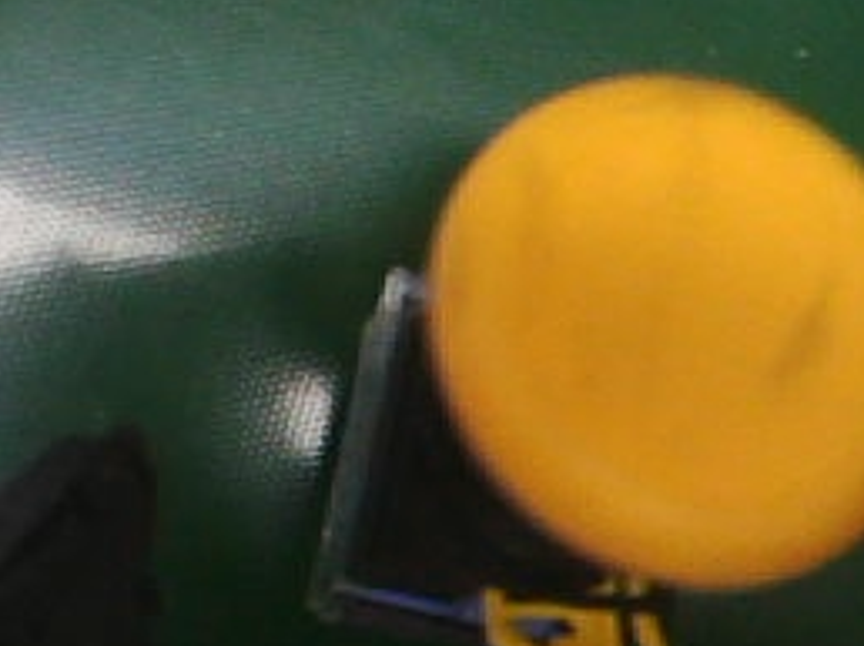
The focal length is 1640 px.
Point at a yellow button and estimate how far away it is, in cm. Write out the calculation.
Position in the image: (684, 316)
Edge pixels: (514, 501), (855, 160)
Size in the image = sqrt((855 - 514)^2 + (501 - 160)^2) = 482 px
Actual size ≈ 4.0 cm
Depth = focal length * actual size / size in the image = 1640 * 4.0 / 482 = 13.6 cm
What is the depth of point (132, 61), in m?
0.18
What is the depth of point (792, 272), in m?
0.13
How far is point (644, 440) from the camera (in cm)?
12.7
